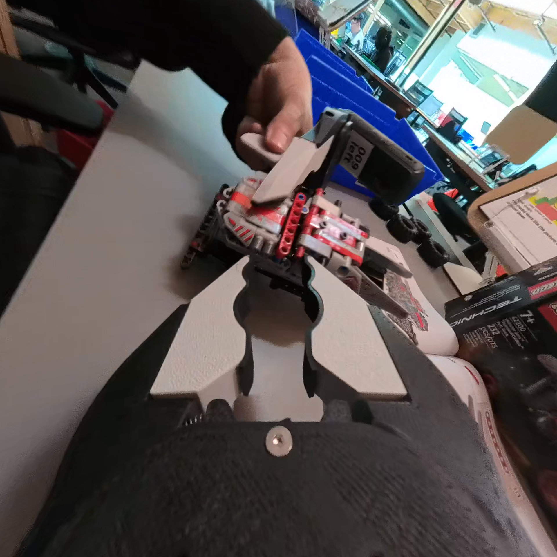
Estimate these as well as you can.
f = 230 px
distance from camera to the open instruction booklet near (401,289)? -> ~33.8 cm
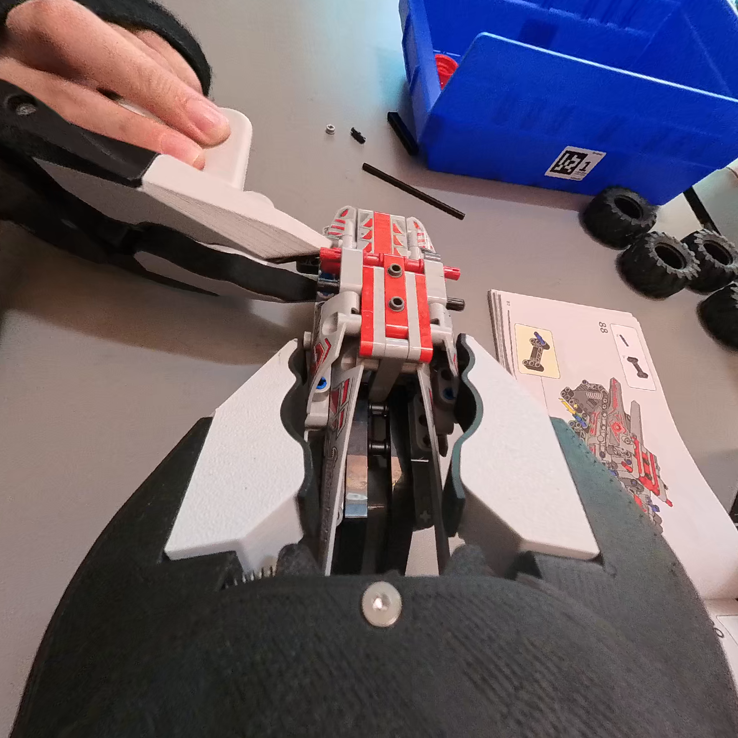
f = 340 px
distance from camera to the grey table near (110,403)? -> ~17.5 cm
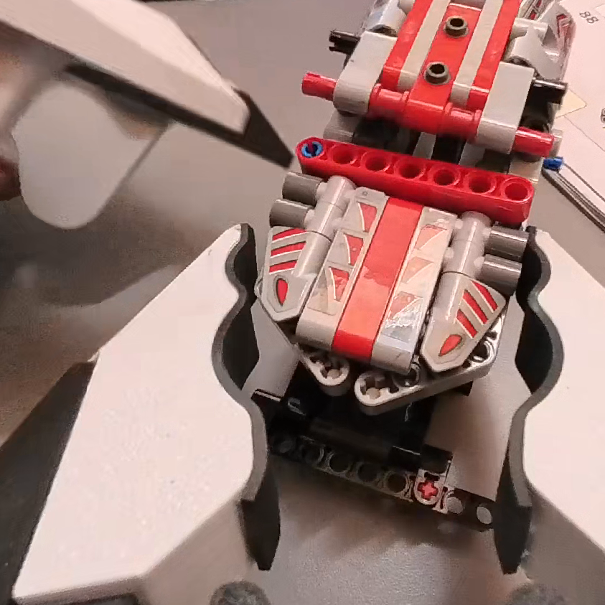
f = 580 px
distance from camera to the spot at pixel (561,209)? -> ~21.2 cm
